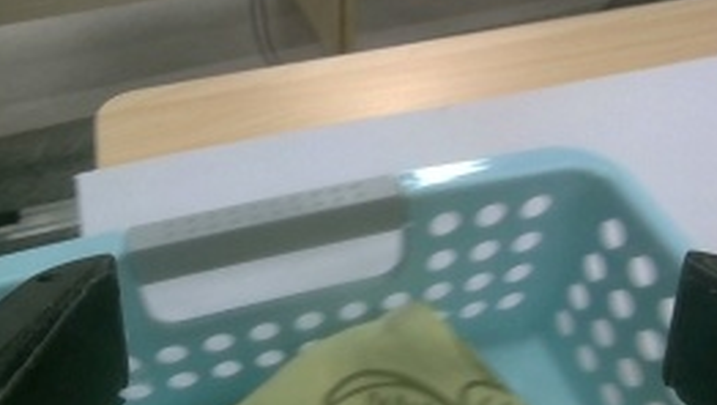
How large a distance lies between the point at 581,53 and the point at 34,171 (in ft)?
3.86

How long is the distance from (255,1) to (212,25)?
1.195ft

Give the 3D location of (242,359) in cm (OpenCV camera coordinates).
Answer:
(-4.0, 5.4, 19.8)

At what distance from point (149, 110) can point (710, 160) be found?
1.048 feet

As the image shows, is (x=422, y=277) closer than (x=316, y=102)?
Yes

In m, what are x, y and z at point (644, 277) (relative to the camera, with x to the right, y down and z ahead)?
(0.081, 0.022, 0.171)

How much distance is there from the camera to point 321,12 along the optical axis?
1564mm

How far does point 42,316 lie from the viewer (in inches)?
2.77

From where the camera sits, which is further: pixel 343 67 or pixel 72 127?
pixel 72 127

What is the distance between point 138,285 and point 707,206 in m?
0.26

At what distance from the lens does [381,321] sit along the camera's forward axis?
17.5 centimetres

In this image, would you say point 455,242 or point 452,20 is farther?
point 452,20

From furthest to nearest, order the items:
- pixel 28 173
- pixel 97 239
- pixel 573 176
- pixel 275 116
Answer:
pixel 28 173 > pixel 275 116 > pixel 573 176 > pixel 97 239

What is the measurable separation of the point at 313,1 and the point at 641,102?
1.36 meters

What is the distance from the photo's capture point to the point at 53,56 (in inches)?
60.65

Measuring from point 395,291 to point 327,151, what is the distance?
129 millimetres

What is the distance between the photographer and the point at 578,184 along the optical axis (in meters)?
0.19

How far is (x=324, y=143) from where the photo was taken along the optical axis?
0.32 metres

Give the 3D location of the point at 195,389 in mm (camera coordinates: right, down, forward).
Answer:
(-56, 65, 200)

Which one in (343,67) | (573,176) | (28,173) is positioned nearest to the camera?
(573,176)

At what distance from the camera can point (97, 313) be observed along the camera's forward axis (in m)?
0.08

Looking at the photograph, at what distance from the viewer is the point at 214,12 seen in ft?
5.48

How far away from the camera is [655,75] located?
1.203 ft
